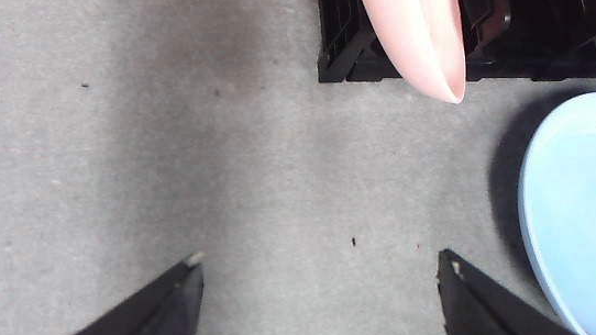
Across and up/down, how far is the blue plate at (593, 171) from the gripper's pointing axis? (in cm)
right 19.3 cm; down 7.1 cm
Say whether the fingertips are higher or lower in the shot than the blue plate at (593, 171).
lower
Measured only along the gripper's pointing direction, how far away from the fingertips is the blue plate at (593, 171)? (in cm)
22.6 cm
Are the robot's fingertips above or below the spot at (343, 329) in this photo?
above
